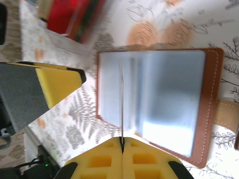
From the camera, how far is the spot at pixel (133, 68)? Measure in mm.
Roughly 164 millimeters.

From the camera, how far is the spot at pixel (142, 162)? Measure in mm.
Roughly 72 millimeters.

From the camera, how far is the spot at pixel (101, 106)? Measure in mm.
Roughly 216 millimeters.

From the camera, how far is the spot at pixel (170, 138)? Measure in mm.
Roughly 144 millimeters.

From the camera, how far is the spot at pixel (222, 100)? Measure in mm.
Roughly 117 millimeters.

From the camera, how far is the spot at pixel (224, 34)? Measure in mm.
Roughly 113 millimeters.

What depth would a depth sensor at the camera report for the spot at pixel (81, 37)? Measure in mm.
The spot at pixel (81, 37) sits about 227 millimeters away.

